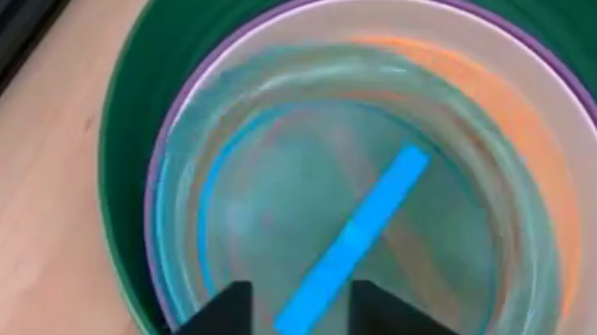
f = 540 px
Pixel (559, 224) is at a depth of 23 cm.
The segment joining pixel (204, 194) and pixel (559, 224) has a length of 15 cm.
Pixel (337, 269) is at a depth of 22 cm.
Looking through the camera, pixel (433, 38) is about 24 cm away.
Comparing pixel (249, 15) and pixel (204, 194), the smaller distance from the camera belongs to pixel (204, 194).
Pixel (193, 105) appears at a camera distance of 22 cm.
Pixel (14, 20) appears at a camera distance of 26 cm.
